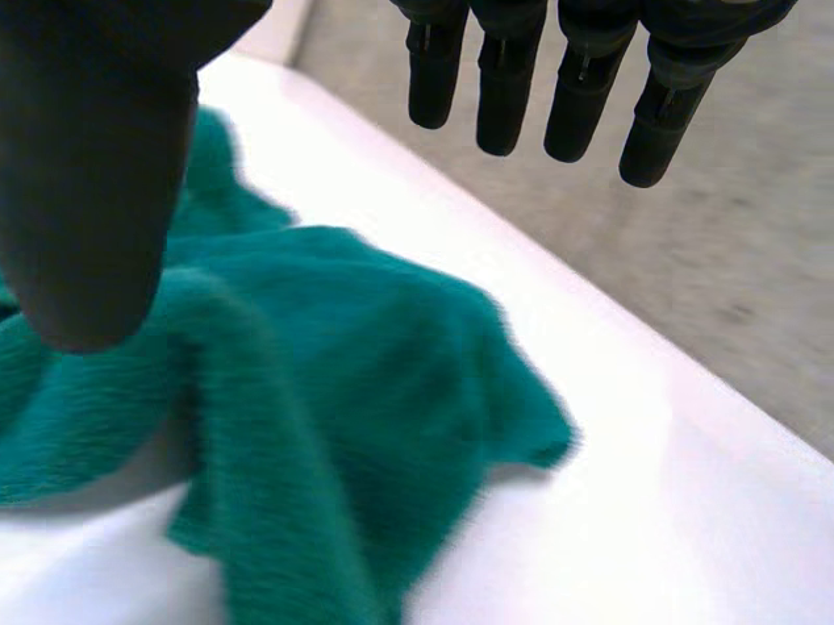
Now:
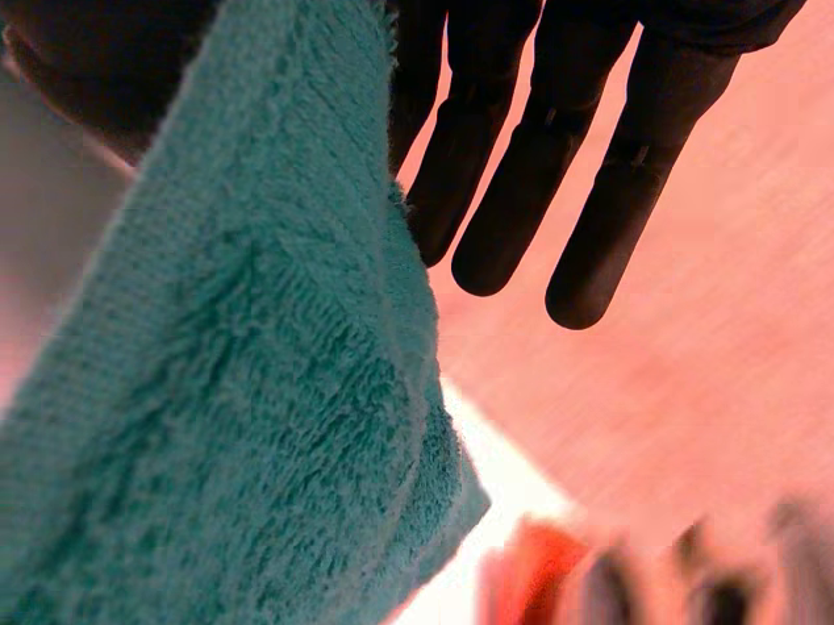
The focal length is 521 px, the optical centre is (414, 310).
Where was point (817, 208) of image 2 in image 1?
out of view
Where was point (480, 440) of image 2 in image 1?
[785, 442]
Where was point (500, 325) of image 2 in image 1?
[791, 330]
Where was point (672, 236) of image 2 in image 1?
out of view
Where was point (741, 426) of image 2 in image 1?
out of view
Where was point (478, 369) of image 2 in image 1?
[767, 372]
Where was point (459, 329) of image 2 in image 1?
[743, 336]
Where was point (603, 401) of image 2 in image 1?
out of view
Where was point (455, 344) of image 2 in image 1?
[740, 350]
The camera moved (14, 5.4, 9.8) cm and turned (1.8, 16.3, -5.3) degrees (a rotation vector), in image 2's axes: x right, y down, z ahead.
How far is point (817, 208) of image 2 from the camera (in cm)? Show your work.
In image 1: out of view, so can't triangulate
Depth by eye ≈ 43.2 cm
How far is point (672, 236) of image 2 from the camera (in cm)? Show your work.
In image 1: out of view, so can't triangulate
Depth by eye ≈ 47.6 cm
